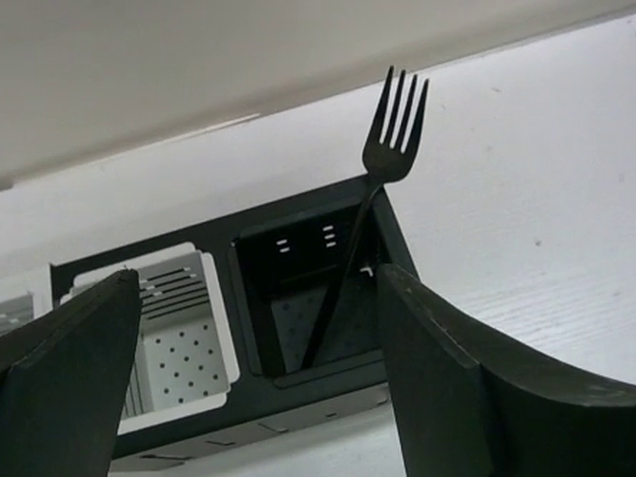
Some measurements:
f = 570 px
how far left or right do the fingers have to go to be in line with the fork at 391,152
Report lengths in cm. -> 6 cm right.
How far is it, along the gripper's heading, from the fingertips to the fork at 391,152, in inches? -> About 5 in.
